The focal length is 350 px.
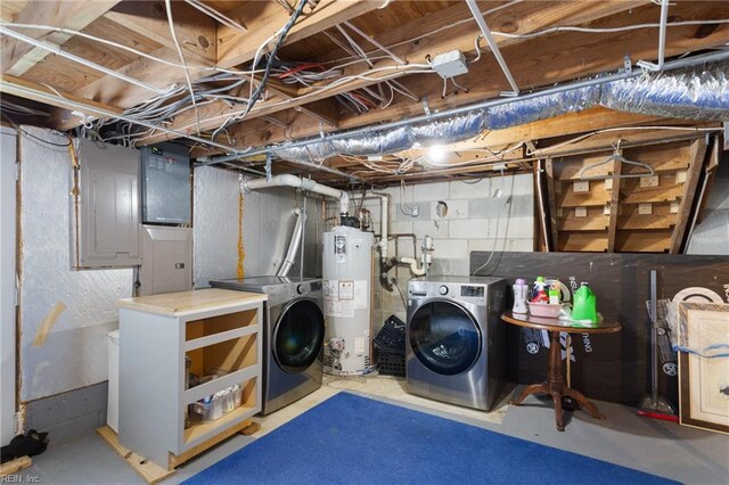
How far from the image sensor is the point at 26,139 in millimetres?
2078

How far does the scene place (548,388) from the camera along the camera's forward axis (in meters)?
2.60

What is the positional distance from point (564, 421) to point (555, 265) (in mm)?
1251

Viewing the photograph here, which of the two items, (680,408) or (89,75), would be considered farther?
(680,408)

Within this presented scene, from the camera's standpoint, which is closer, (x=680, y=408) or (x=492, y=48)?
(x=492, y=48)

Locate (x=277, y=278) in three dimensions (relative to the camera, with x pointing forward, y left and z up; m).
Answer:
(3.19, 0.79, -0.33)

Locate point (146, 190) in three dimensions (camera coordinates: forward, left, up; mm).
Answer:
(2537, 1577, 375)

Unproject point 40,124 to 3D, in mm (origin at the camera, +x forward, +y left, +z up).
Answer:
(2162, 1997, 726)

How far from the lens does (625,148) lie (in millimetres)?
2568

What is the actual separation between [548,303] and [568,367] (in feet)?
2.81

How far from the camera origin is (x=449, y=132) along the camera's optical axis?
193 cm

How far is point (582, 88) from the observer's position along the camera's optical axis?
1.49 m

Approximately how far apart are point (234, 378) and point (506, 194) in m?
2.79

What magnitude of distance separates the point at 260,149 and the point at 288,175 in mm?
582

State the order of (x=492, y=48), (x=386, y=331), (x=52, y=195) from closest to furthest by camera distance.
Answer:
(x=492, y=48)
(x=52, y=195)
(x=386, y=331)

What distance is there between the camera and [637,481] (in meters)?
1.87

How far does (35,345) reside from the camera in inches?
82.7

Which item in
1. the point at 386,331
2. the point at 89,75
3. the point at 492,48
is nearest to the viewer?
the point at 492,48

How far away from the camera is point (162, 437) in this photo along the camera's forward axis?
6.37 feet

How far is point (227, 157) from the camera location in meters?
2.70

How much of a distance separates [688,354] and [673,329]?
19 cm

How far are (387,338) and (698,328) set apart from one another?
2377 mm

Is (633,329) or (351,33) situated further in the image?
(633,329)
